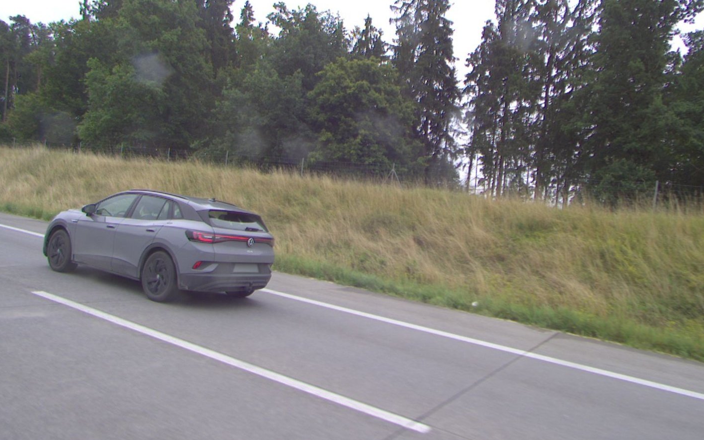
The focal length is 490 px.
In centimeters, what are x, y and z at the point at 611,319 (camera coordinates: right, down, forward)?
(556, 204, 1028)

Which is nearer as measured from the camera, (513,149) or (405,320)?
(405,320)

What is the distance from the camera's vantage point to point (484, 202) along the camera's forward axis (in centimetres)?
1898

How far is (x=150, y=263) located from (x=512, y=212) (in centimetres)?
1362

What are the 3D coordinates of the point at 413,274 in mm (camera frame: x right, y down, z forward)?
(1991, 1687, 15610)

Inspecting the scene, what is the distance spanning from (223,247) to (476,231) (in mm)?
11664

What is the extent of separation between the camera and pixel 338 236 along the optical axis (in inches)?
742

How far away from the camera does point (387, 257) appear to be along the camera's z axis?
1635 centimetres

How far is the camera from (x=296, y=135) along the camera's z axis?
1264 inches

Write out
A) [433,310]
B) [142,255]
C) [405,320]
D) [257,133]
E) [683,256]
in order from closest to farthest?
[142,255] → [405,320] → [433,310] → [683,256] → [257,133]

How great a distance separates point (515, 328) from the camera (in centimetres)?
934

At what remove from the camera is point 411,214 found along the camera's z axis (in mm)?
19582

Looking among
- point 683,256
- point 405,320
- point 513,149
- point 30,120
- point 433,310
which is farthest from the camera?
point 30,120

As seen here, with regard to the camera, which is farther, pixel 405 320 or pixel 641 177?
pixel 641 177

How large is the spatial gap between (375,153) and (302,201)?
33.7ft

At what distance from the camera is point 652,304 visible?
486 inches

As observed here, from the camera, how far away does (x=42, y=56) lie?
5708 cm

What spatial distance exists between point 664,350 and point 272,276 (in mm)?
7650

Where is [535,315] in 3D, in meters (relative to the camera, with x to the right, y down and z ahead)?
(4.09, 2.06, 10.77)

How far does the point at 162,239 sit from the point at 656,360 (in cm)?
813

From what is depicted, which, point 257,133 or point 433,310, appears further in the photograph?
point 257,133

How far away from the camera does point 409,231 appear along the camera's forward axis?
18.4 meters

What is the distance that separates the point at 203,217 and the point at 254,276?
68.8 inches
